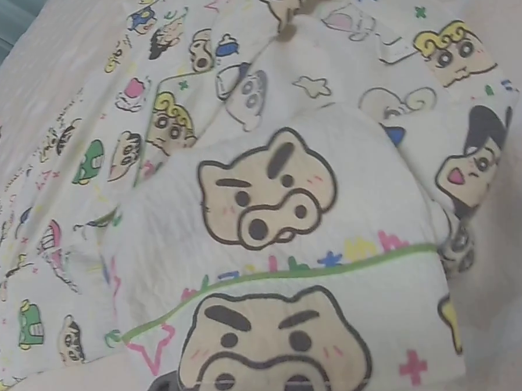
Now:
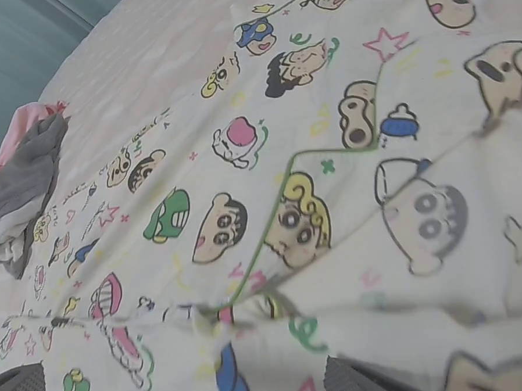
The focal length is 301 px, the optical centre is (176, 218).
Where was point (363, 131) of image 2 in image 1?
[205, 59]
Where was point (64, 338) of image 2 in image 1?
[17, 281]
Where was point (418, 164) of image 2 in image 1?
[240, 67]
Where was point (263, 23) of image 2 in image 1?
[147, 10]
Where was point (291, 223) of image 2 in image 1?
[163, 125]
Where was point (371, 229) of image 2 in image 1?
[219, 117]
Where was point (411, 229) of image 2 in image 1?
[241, 106]
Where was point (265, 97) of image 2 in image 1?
[149, 60]
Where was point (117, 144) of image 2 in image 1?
[45, 129]
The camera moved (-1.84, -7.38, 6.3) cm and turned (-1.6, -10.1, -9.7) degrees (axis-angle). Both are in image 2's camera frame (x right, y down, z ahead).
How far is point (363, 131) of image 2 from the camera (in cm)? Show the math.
Same point in image 1: (205, 59)
Lens distortion: too large to triangulate
Estimated depth: about 13.9 cm
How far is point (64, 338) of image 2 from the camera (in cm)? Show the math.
Same point in image 1: (17, 281)
Lens distortion: too large to triangulate
Estimated depth: about 24.2 cm
